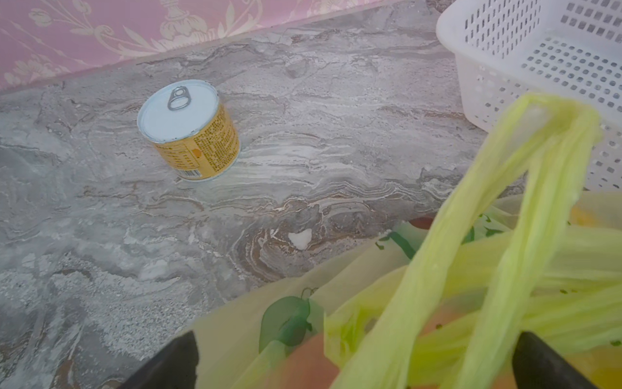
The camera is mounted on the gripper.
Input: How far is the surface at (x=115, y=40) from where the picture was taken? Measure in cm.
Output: The depth is 49.4 cm.
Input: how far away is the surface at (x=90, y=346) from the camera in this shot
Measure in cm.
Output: It's about 29.0 cm away.
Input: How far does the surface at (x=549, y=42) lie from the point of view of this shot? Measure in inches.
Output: 13.9 in.
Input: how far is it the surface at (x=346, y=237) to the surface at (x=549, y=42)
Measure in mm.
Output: ~338 mm
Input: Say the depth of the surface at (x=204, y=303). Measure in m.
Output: Estimated at 0.288 m.
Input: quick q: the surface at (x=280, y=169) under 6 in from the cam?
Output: No.
